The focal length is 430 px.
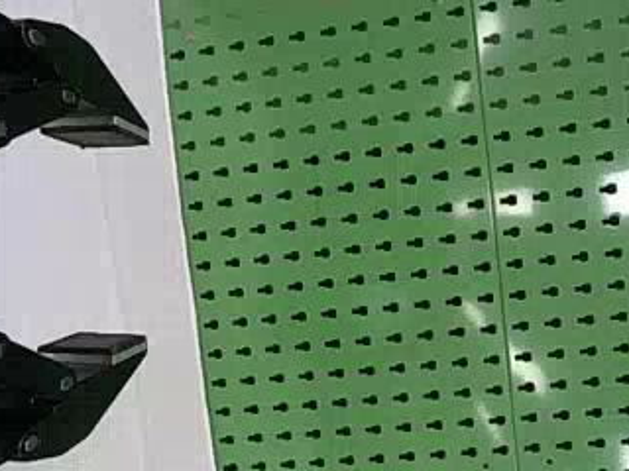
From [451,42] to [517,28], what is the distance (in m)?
0.102

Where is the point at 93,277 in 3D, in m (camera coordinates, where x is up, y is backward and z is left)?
(-0.067, -0.674, 0.347)

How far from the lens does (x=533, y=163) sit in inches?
25.24

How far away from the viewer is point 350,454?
0.690 metres

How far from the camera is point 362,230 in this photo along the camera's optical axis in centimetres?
67.3

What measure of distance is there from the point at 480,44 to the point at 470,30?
0.086 ft

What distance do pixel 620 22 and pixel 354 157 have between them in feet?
1.462

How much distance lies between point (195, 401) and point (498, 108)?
666 millimetres

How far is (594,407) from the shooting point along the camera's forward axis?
64.2 centimetres

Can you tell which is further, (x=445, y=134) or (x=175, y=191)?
(x=175, y=191)

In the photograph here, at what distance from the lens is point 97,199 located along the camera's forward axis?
672 mm

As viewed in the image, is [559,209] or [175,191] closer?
[559,209]

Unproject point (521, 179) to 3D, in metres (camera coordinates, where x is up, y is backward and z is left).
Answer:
(0.086, -0.642, -0.320)

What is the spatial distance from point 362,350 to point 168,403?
0.314m

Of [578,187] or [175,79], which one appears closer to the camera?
[578,187]

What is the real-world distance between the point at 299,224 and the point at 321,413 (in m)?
0.311

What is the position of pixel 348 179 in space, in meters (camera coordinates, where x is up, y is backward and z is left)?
(0.089, -0.672, -0.055)

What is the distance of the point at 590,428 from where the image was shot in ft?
2.114

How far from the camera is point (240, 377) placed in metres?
0.705

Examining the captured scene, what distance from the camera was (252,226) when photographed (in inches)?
27.26

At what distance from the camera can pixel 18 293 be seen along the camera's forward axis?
657 mm
